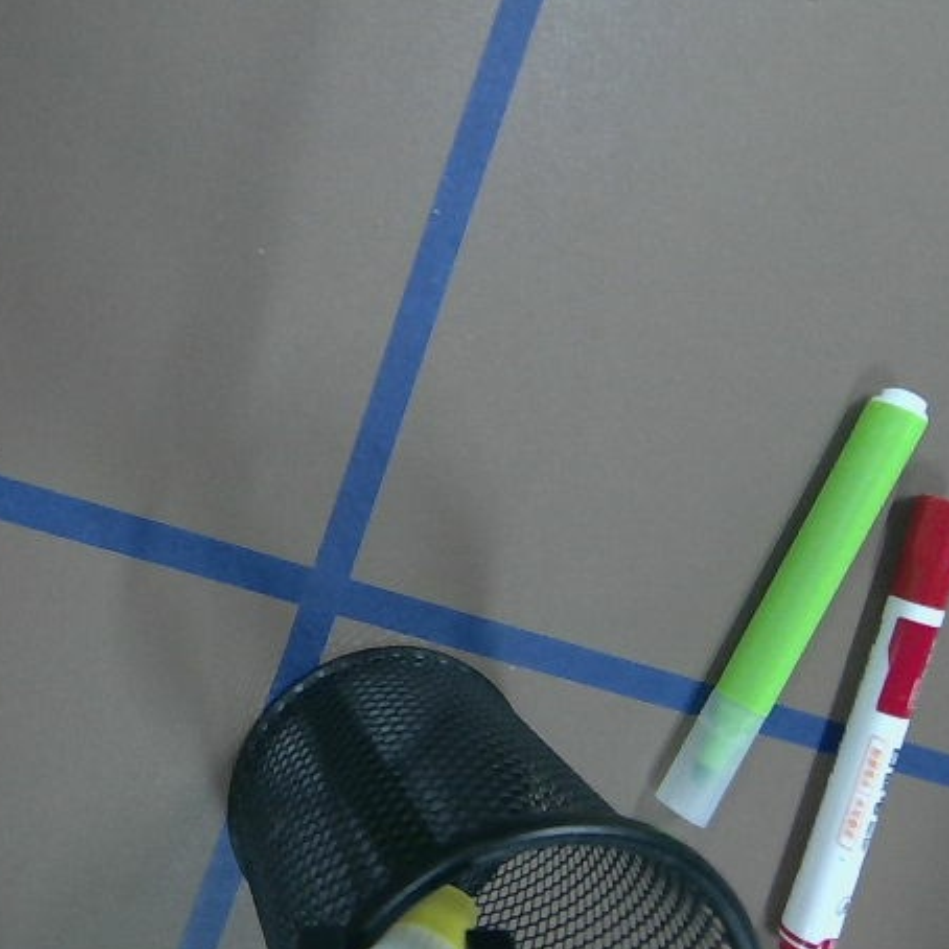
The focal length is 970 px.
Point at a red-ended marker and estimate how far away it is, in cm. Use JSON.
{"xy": [943, 523], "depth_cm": 27.3}
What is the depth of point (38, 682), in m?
0.233
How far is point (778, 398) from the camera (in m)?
0.265
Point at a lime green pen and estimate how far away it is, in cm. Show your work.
Location: (887, 433)
Edge pixels: (681, 814), (909, 391)
Apparent span = √((909 − 681)² + (814 − 391)²) = 481 px
Physical span ≈ 13.4 cm
Distance = focal length × physical span / apparent span = 970 × 13.4 / 481 = 27.0 cm
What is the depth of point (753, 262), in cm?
25.7
